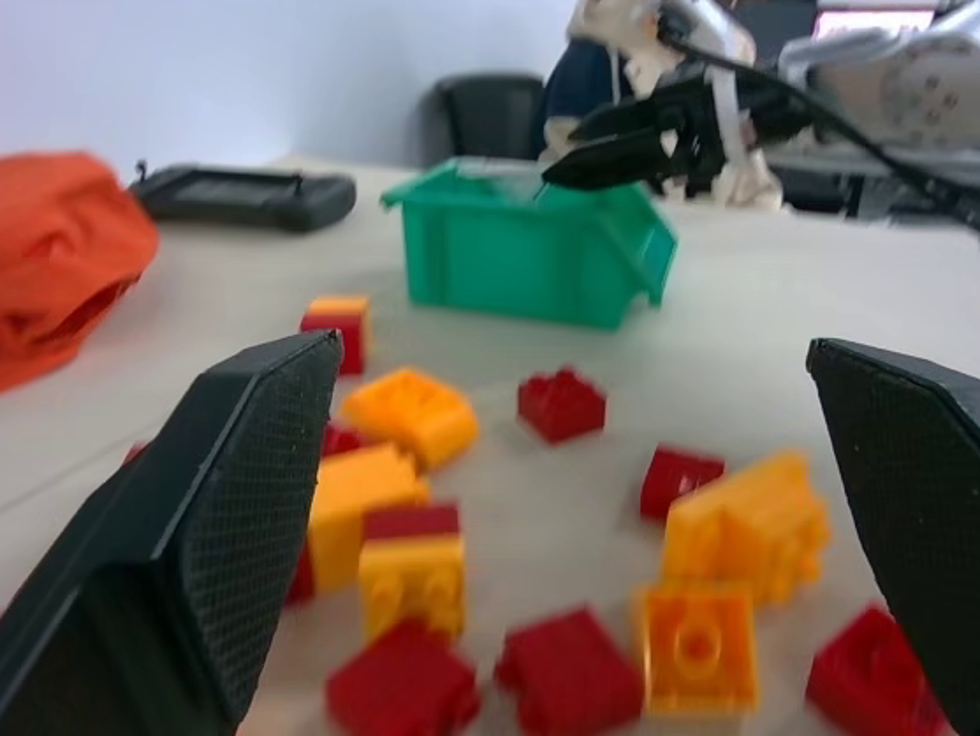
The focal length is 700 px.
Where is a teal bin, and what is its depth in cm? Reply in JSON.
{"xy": [486, 264], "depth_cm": 44.5}
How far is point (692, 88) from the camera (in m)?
0.369
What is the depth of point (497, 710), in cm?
19.6
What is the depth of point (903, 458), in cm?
7.8
